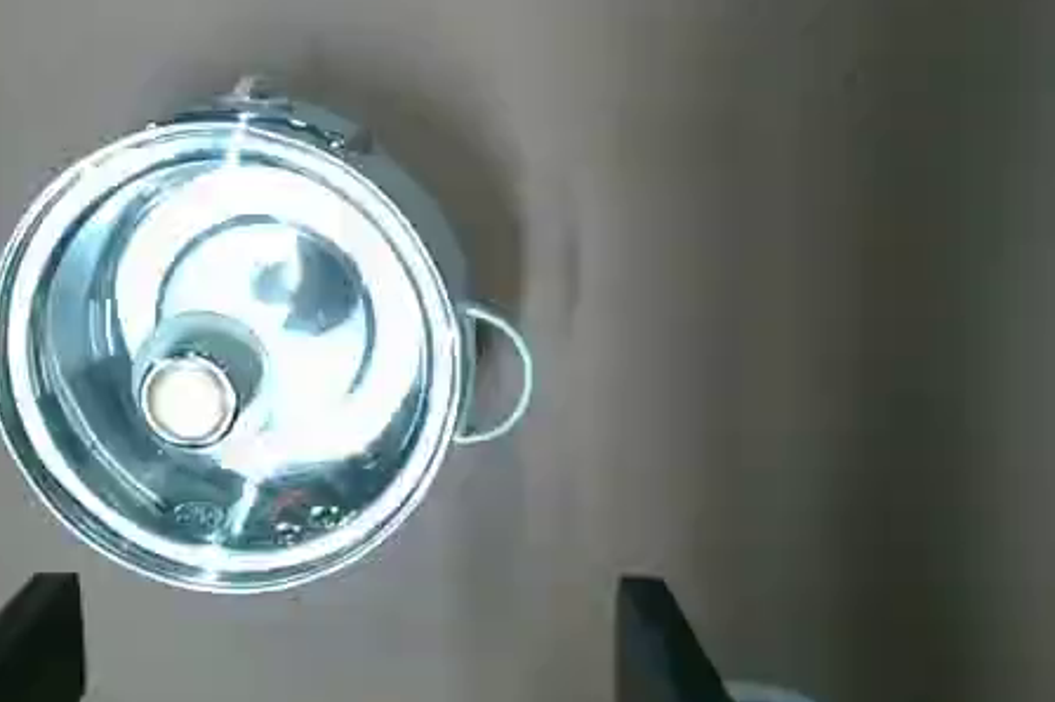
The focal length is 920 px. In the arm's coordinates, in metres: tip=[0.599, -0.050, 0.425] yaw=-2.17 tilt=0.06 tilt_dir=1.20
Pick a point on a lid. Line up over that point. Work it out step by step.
Lid: at (224, 361)
Going straight down, the gripper lands at: (436, 310)
Gap right in the picture ≈ -0.094 m
Gap up in the picture ≈ -0.017 m
Picture right, in the arm's axes = (cos(yaw), sin(yaw)) = (cos(-2.17), sin(-2.17)) = (-0.564, -0.826)
Picture up, in the arm's axes = (-sin(yaw), cos(yaw)) = (0.826, -0.564)
Move = gap right * picture right + gap up * picture up = -0.094 * (-0.564, -0.826) + (-0.017) * (0.826, -0.564) = (0.039, 0.087) m
Goal = tip + move = (0.599, -0.050) + (0.039, 0.087) = (0.638, 0.037) m
Distance to move = sqrt(0.039^2 + 0.087^2) = 0.095 m
Lined up before the move (within 0.02 m)? 0.095 >= 0.02, so no
